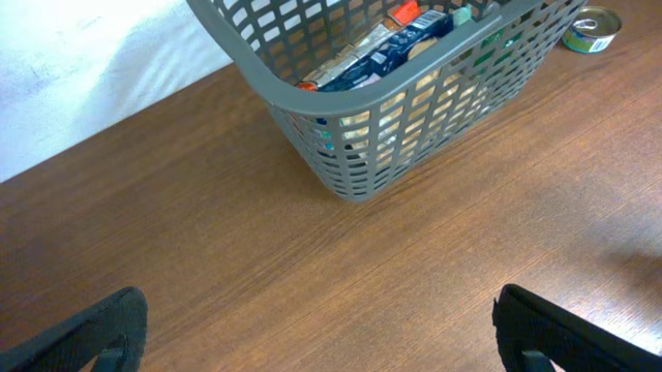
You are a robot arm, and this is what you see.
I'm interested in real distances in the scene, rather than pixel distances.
The distance from the point at (202,74) to the point at (543,39) is 554 mm.
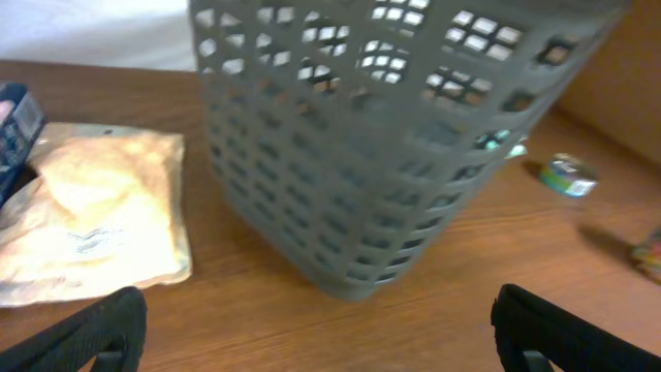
The distance from the point at (136,26) to the point at (72,183) is 312 mm.
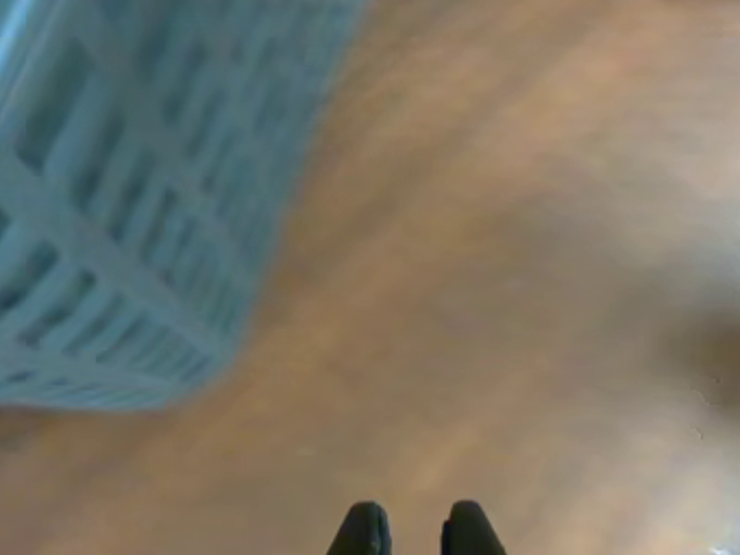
The distance from the point at (547,140) to the point at (425,35) is 99 mm.
